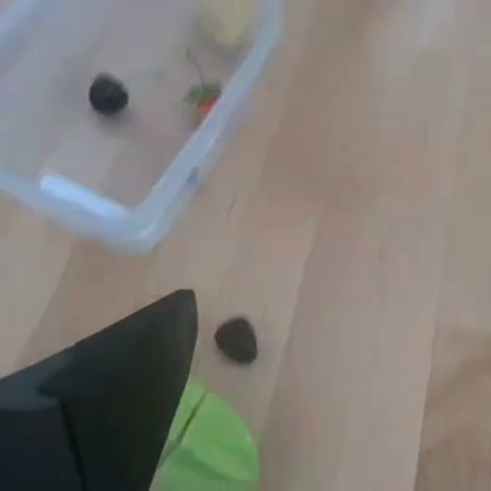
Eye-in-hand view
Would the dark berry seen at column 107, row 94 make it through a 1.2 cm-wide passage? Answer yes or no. no
